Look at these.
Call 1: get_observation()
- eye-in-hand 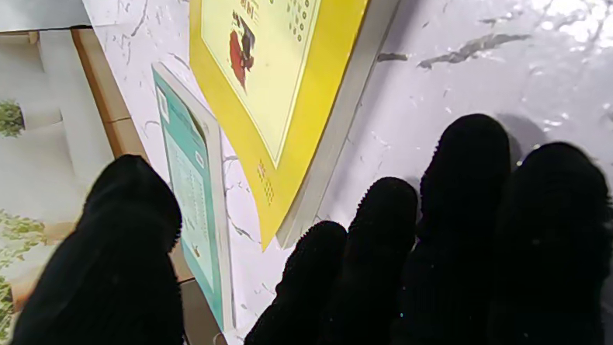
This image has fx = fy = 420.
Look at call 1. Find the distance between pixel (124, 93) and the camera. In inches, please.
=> 24.8 in
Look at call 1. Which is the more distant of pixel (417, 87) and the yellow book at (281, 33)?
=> the yellow book at (281, 33)
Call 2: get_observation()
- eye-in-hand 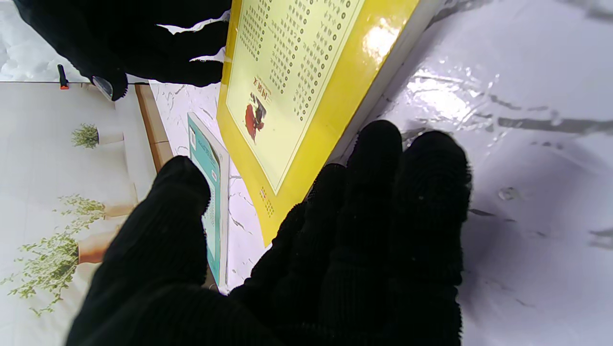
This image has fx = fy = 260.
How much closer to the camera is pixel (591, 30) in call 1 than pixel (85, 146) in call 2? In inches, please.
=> 26.6 in
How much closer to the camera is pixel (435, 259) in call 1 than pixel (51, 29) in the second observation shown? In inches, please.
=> 3.0 in
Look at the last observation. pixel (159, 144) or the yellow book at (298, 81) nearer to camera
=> the yellow book at (298, 81)
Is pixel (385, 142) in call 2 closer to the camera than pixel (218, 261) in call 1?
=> yes
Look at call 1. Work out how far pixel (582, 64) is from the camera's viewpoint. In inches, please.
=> 3.2 in
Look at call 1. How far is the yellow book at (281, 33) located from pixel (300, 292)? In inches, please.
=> 3.8 in
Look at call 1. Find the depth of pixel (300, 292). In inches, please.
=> 4.2 in
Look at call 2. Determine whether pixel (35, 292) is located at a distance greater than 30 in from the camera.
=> no
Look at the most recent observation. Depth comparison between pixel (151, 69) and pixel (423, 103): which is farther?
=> pixel (151, 69)
